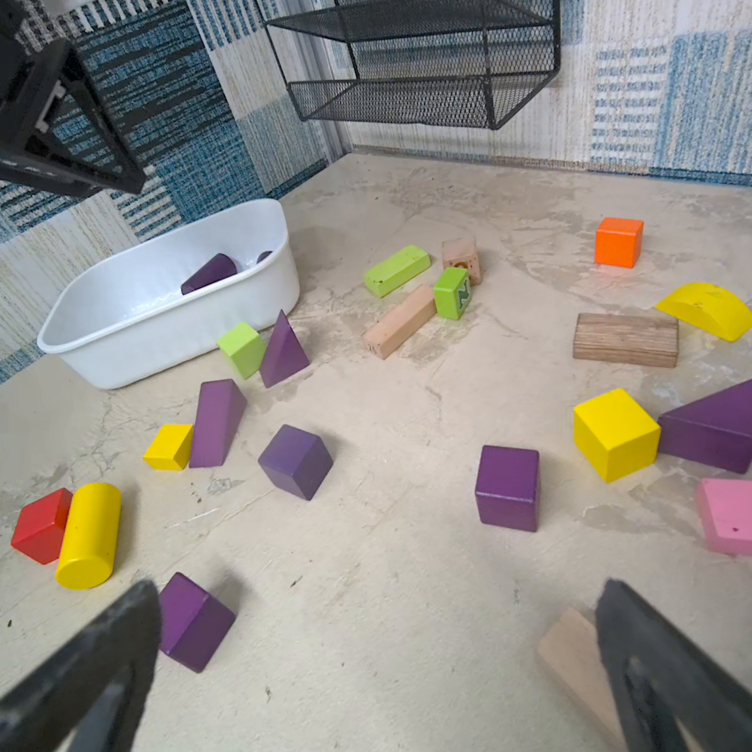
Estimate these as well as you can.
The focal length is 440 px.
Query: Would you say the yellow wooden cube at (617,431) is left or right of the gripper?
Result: right
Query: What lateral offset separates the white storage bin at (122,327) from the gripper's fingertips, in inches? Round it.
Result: 9 inches to the left
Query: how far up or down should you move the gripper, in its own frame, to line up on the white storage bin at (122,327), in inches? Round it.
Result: 2 inches down
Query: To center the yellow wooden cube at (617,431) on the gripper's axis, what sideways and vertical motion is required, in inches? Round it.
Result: 5 inches to the right, then 2 inches down
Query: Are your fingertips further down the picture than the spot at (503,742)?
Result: no
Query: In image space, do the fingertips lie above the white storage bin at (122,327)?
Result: no
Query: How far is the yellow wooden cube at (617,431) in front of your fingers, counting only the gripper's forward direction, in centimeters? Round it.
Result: roughly 13 centimeters
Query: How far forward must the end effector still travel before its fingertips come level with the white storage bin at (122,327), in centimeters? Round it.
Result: roughly 29 centimeters
